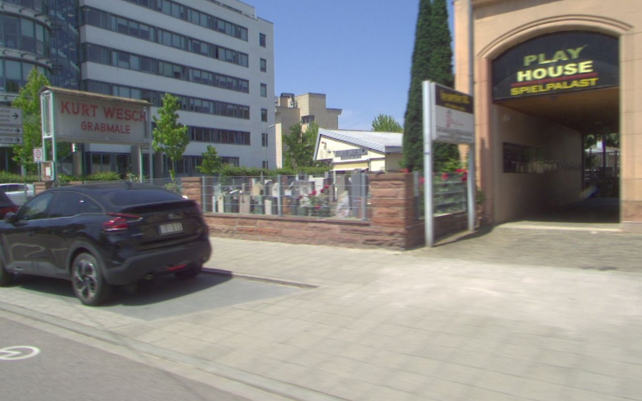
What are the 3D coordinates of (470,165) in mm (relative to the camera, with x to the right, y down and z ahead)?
(3218, -718, 10250)

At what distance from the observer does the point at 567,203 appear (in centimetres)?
1679

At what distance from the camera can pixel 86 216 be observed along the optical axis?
6399 millimetres

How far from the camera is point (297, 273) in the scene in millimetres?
7316

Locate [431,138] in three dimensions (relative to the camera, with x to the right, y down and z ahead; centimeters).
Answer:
(200, -107, 859)

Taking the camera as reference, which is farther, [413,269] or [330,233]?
[330,233]

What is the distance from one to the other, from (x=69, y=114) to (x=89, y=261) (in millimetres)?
13511

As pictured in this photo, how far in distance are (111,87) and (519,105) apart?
1634 inches

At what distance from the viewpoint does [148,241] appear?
626cm

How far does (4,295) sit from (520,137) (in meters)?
11.4

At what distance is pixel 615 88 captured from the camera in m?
9.23

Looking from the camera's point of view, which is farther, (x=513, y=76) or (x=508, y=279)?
(x=513, y=76)

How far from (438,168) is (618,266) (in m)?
4.68

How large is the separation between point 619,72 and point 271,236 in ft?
25.0

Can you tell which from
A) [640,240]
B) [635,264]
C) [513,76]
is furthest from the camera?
[513,76]

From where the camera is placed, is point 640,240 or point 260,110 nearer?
point 640,240

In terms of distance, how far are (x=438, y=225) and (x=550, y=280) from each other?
3.39 meters

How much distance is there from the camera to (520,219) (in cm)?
1224

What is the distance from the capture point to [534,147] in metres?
13.3

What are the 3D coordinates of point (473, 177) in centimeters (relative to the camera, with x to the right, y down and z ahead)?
(329, -48, 1025)

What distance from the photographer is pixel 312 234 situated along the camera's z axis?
31.6 ft

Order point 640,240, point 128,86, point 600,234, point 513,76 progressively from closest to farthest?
point 640,240 < point 600,234 < point 513,76 < point 128,86

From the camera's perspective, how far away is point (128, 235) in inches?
243
